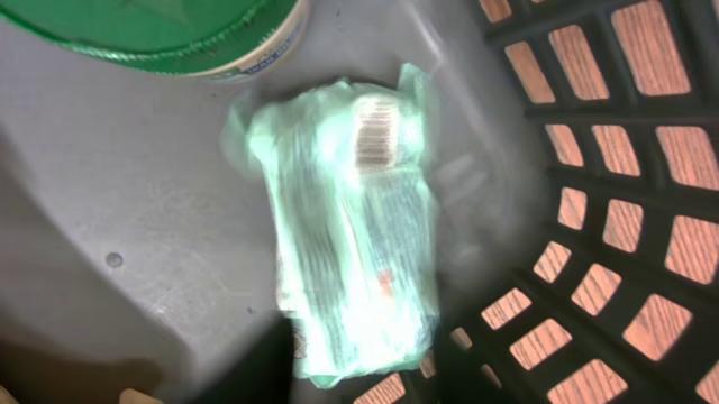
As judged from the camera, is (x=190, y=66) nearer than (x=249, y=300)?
Yes

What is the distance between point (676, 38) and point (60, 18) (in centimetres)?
12.3

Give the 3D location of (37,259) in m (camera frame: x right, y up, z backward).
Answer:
(-0.134, -0.023, -0.149)

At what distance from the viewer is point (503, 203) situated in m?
0.169

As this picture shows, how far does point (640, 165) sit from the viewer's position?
0.112 meters

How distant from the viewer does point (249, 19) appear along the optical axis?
0.067m

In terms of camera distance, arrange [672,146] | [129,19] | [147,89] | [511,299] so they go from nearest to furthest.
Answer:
[129,19] < [672,146] < [147,89] < [511,299]

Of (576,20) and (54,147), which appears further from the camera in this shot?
(54,147)

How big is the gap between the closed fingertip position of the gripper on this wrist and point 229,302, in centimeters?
9.3

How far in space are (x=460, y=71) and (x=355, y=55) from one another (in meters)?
0.044

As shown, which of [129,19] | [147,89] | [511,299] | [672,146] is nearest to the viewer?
[129,19]

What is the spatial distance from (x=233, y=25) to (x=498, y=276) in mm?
152

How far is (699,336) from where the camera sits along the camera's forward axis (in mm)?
102

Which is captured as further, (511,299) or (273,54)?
(511,299)

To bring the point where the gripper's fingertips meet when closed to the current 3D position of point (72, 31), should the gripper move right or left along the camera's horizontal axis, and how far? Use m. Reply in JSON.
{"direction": "left", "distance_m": 0.048}

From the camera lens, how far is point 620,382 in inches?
4.41

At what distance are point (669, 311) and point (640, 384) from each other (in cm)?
2.4

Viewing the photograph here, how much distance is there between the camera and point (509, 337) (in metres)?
0.146

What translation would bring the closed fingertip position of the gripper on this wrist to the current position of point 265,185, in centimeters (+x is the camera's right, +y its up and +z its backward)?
(-3.9, 4.1, -5.9)

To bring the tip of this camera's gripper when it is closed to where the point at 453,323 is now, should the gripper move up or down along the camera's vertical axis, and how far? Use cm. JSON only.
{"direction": "down", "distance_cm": 2.2}

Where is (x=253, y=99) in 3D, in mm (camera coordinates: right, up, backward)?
(-43, 41, -145)

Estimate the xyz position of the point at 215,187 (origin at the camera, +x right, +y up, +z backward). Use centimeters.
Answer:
(-6.1, 0.6, -15.2)

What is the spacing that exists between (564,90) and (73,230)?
19.5 centimetres

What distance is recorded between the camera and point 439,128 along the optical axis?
0.157 meters

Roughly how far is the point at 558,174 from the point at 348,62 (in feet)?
0.323

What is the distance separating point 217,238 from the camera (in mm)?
158

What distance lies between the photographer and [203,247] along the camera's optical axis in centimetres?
15.8
